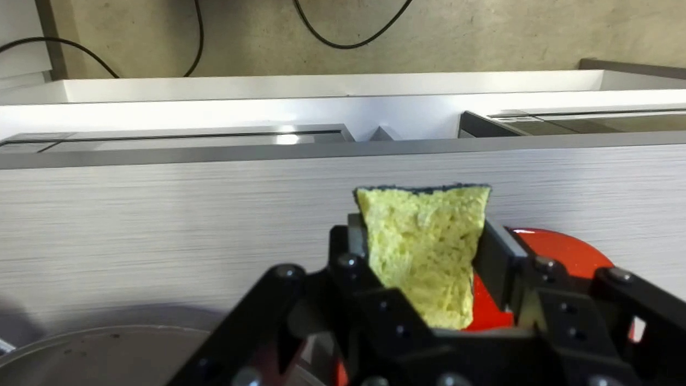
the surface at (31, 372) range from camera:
31.0 centimetres
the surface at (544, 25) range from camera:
125.0 centimetres
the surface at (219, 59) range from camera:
121.6 centimetres
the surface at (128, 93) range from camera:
104.6 centimetres
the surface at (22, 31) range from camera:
98.7 centimetres
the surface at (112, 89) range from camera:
106.8 centimetres
